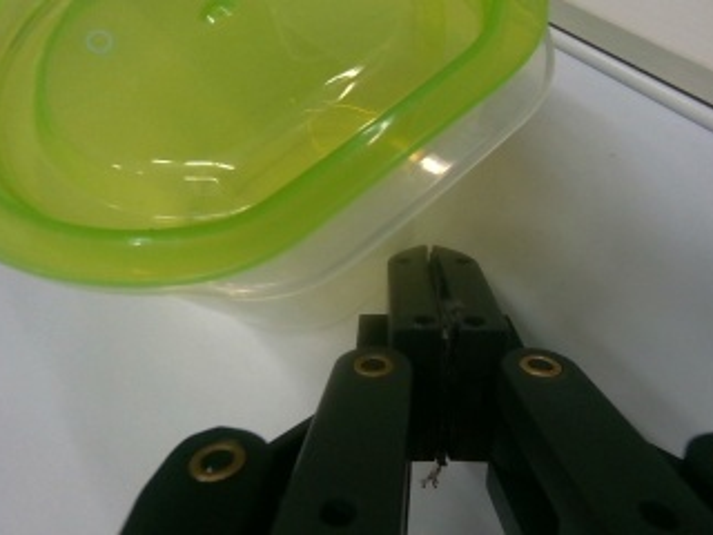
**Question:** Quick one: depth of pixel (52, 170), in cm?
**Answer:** 15.3 cm

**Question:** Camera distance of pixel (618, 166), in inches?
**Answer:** 4.8 in

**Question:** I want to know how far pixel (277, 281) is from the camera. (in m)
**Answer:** 0.109 m

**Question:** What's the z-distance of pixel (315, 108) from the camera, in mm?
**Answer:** 139 mm

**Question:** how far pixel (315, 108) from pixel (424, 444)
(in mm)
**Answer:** 100 mm

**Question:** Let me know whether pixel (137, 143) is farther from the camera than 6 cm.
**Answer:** yes

